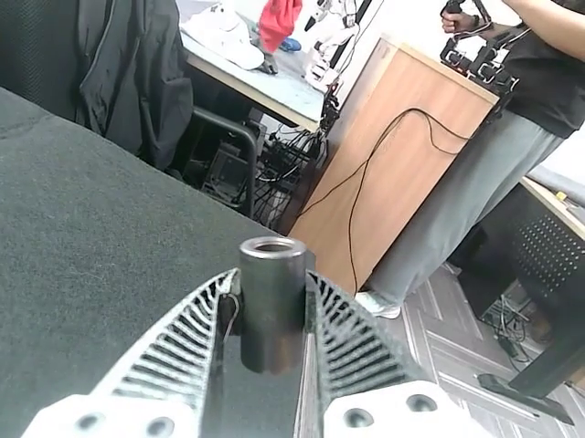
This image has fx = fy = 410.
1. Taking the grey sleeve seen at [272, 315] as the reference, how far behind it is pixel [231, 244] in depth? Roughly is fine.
approximately 247 millimetres
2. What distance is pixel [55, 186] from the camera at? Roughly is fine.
approximately 320 millimetres
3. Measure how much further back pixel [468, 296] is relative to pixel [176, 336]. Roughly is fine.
approximately 2287 millimetres
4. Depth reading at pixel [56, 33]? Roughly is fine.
approximately 597 millimetres
